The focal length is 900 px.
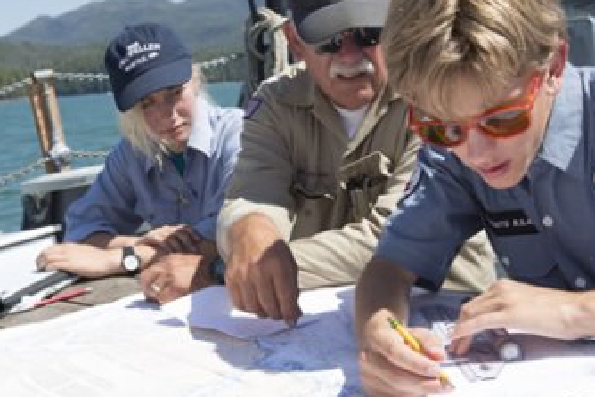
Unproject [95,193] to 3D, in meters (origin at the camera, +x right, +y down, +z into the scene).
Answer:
(-0.65, -0.02, 2.88)

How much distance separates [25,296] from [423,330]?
3.60 feet

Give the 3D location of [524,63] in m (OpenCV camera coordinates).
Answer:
(0.32, -0.19, 1.29)

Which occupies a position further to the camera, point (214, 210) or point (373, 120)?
point (214, 210)

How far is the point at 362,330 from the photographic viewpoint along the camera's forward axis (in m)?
1.36

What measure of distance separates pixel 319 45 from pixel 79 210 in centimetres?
117

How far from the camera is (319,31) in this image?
1953 millimetres

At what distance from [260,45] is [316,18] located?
131cm

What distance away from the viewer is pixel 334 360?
1.36 metres

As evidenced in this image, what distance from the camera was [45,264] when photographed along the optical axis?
91.7 inches

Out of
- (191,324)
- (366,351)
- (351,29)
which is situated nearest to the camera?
(366,351)

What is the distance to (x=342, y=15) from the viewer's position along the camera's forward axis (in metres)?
1.93

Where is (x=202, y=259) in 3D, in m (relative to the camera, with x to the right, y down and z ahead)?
(-0.22, 0.14, 2.07)

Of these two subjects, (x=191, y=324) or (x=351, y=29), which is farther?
(x=351, y=29)

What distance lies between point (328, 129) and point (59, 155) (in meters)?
2.29

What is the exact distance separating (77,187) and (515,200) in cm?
240

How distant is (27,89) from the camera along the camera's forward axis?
421cm

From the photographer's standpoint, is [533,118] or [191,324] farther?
[191,324]

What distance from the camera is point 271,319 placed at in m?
1.59

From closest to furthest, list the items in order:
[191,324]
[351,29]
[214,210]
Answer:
[191,324]
[351,29]
[214,210]

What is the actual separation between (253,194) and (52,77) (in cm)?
238

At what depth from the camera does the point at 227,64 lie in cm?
447

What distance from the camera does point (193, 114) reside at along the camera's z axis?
278 centimetres
